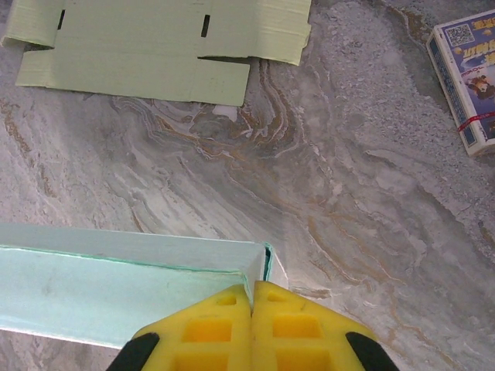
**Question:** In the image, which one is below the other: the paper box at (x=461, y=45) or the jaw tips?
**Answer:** the jaw tips

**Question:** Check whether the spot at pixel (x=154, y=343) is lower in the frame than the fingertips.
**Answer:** yes

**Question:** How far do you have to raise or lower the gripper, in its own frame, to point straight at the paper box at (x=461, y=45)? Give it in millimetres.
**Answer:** 71 up

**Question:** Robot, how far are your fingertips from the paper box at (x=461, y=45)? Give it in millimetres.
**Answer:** 210

